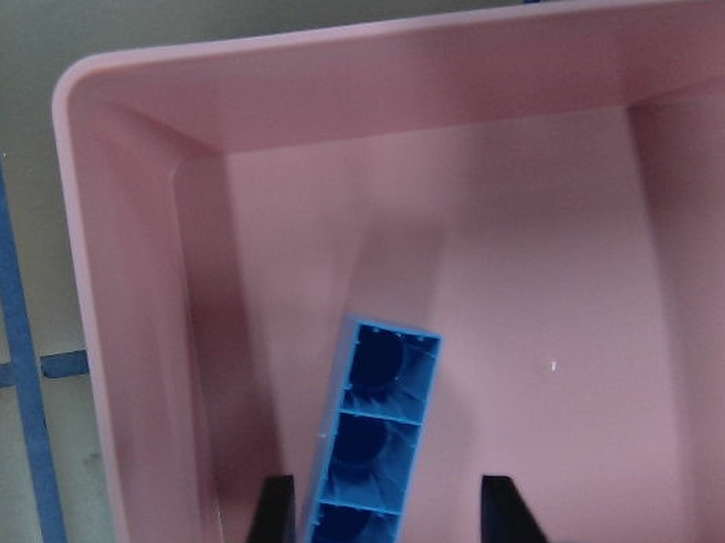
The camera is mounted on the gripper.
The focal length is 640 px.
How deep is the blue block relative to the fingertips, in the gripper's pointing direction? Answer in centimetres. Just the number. 11.8
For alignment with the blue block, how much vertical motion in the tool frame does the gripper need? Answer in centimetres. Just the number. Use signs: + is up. 0.7
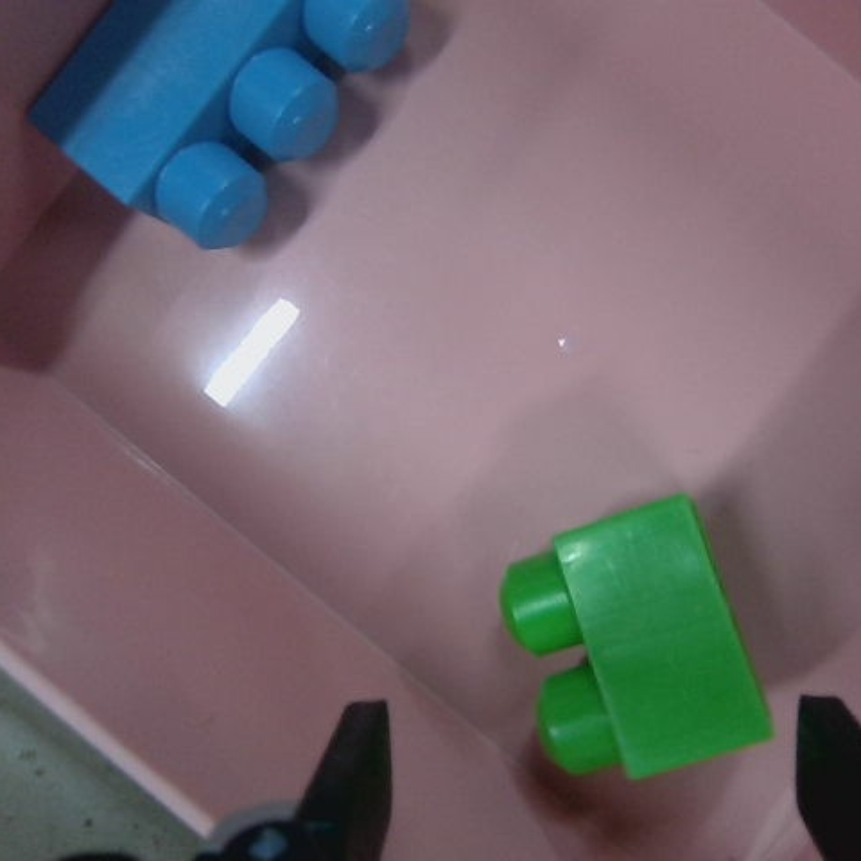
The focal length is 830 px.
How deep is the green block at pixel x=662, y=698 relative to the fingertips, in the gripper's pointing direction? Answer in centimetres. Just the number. 5.3
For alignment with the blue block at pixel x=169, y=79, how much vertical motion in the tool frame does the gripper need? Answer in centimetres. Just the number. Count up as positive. 14.4
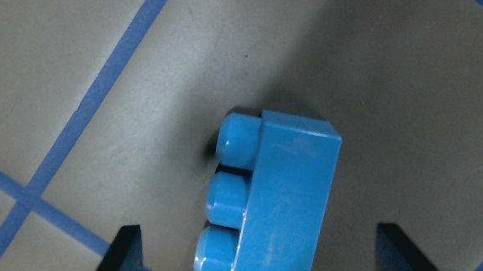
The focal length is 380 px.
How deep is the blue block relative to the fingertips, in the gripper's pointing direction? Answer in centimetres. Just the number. 2.6
